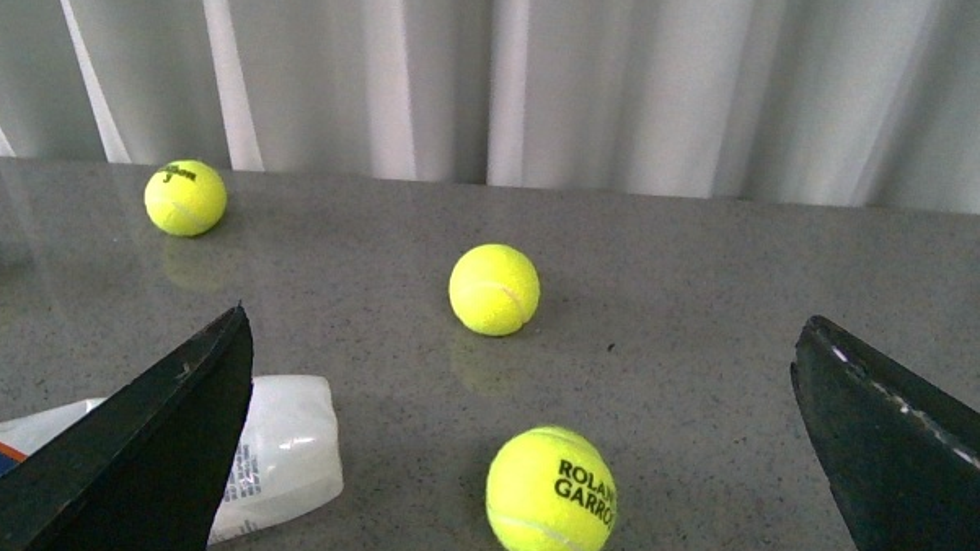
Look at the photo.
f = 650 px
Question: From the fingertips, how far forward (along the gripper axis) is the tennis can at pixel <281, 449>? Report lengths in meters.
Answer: 0.146 m

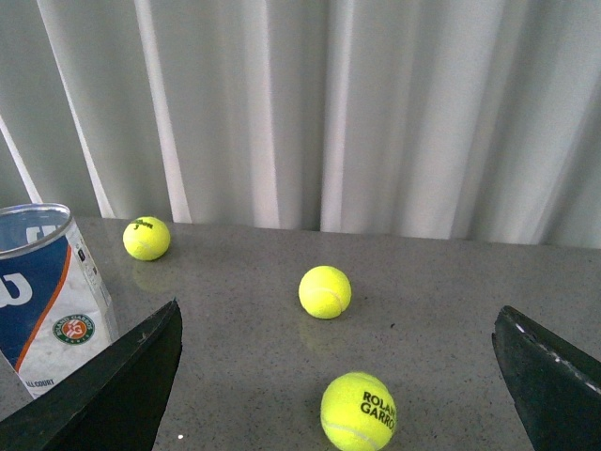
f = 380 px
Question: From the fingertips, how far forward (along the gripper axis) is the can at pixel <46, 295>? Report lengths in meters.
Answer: 0.126 m

